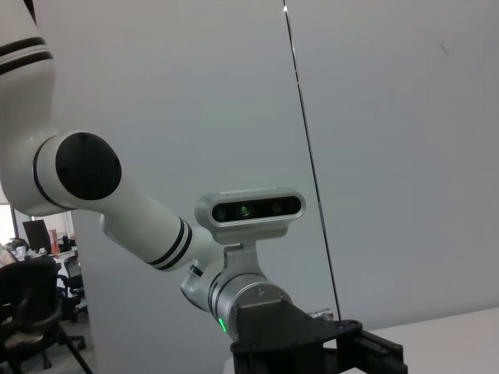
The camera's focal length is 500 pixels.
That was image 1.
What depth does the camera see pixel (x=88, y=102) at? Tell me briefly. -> I'd estimate 83cm.
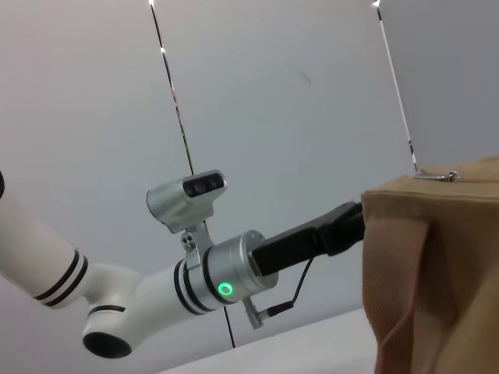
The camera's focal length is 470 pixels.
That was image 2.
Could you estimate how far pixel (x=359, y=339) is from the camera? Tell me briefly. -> Estimated at 71cm.
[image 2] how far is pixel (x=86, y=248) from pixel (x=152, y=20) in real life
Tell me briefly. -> Best guess: 40cm.
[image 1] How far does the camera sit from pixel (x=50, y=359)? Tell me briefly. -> 331cm, roughly.
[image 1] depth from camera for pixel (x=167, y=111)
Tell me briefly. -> Its depth is about 83cm.
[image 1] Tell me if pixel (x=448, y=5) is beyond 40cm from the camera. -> Yes.
